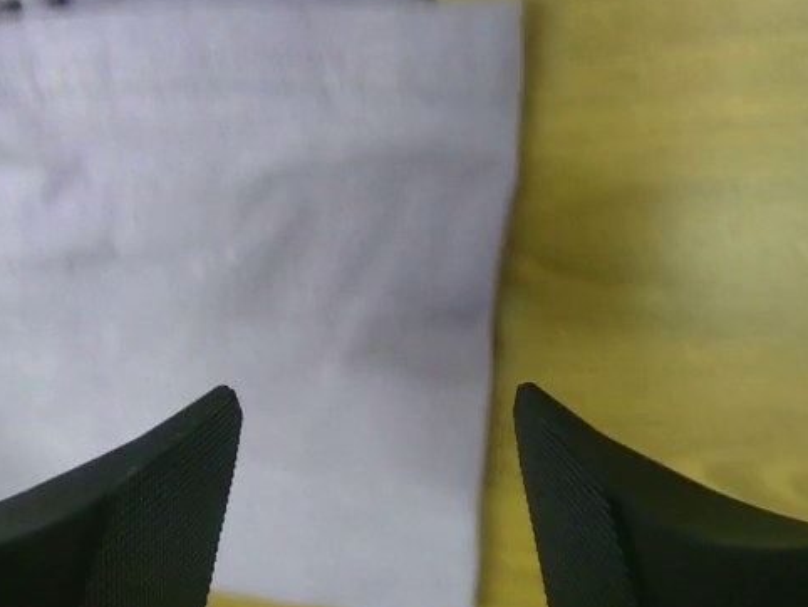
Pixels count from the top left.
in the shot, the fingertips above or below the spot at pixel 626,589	Above.
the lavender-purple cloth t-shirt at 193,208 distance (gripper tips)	0.084 metres.
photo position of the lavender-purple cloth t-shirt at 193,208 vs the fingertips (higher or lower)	Higher.
